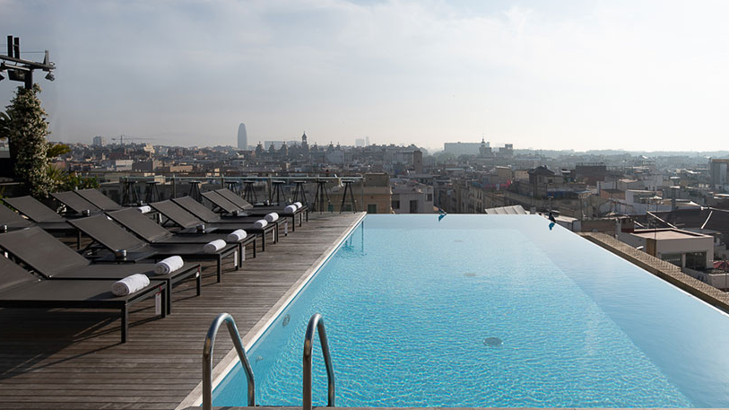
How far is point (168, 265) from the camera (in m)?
4.352
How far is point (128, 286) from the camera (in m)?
3.715
